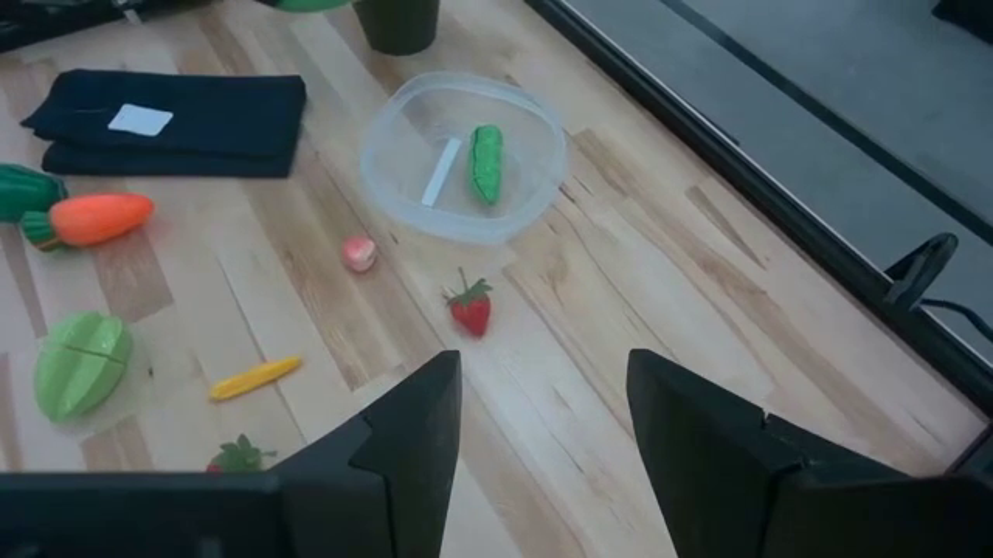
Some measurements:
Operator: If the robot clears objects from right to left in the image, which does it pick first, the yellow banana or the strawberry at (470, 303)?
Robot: the strawberry
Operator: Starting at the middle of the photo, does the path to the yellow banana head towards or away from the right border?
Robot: away from
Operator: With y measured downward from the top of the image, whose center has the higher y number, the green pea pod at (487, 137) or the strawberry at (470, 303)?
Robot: the strawberry
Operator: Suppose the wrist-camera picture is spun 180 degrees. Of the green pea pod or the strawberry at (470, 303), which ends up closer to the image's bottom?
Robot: the green pea pod
